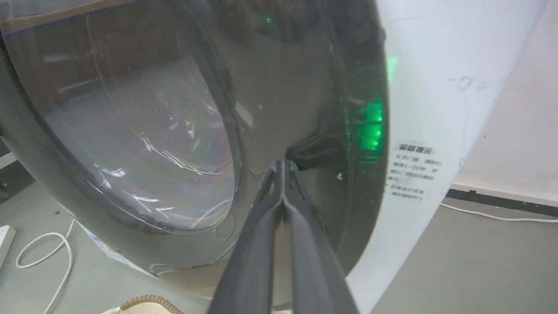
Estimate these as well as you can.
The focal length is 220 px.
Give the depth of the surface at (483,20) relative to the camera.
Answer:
Roughly 3.8 inches
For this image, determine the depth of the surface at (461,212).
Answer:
Roughly 27.6 inches
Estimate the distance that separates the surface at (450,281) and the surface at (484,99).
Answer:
Roughly 25.1 inches
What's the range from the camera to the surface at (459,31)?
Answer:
Roughly 4.1 inches
